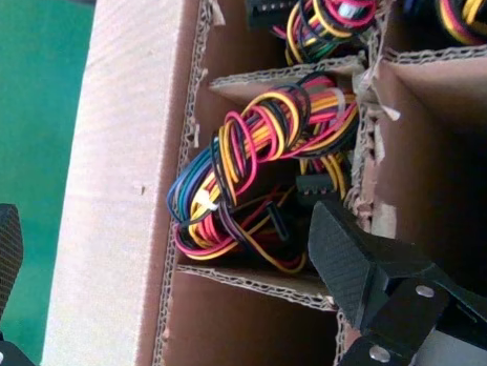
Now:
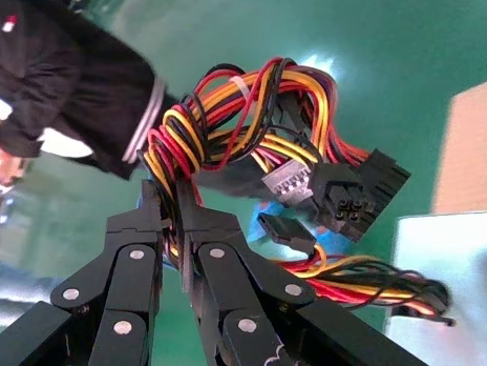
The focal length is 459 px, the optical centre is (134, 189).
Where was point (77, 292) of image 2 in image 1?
on the gripper
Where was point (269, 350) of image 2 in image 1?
on the gripper
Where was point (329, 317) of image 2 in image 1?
on the gripper
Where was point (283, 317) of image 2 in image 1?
on the gripper
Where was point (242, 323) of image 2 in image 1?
on the gripper
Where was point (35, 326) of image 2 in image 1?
on the gripper
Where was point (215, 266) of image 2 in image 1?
on the gripper
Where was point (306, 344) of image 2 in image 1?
on the gripper
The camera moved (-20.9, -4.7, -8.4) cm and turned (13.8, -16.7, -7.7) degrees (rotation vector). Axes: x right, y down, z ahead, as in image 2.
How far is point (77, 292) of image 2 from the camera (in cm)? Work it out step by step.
Match in image 1: it moves with the camera, so can't triangulate
Estimated depth ≈ 10.7 cm
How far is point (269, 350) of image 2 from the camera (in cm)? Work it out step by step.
Match in image 1: it moves with the camera, so can't triangulate
Estimated depth ≈ 8.7 cm
